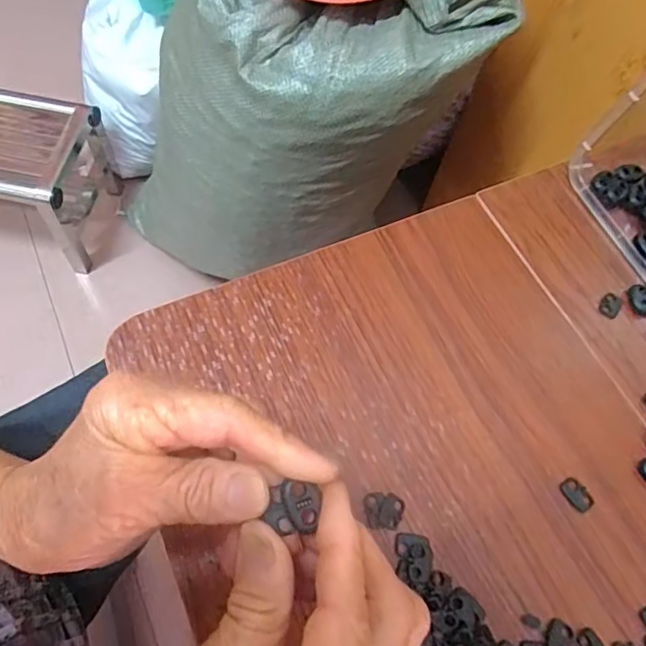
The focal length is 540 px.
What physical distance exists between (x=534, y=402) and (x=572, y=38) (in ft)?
1.651

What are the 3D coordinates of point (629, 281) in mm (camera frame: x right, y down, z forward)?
(210, -29, 389)

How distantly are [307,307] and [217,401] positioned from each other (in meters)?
0.162

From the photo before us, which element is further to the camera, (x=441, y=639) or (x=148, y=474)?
(x=441, y=639)

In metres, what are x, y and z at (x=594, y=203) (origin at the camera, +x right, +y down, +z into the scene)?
(0.200, -0.090, 0.413)

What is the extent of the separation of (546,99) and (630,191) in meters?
0.349

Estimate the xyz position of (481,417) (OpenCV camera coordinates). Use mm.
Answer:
(96, 58, 344)

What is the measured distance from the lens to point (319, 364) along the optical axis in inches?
13.31

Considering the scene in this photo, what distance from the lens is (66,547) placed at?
0.190 meters

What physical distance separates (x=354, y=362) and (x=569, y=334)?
0.149 metres

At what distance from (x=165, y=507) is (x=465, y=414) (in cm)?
20.8

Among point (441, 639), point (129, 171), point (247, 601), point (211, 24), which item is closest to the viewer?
point (247, 601)

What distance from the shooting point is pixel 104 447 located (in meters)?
0.190

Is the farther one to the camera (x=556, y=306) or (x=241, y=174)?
(x=241, y=174)

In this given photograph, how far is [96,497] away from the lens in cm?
18.5

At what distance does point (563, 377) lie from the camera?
0.361 metres

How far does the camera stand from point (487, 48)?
1.676ft

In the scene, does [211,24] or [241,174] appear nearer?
[211,24]

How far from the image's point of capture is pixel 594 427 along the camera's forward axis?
0.345 meters

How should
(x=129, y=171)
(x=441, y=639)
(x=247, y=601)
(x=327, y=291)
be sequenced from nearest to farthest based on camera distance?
(x=247, y=601), (x=441, y=639), (x=327, y=291), (x=129, y=171)

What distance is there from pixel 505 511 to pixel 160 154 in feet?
2.033

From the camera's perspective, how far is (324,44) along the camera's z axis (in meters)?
0.505

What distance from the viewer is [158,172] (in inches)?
30.08
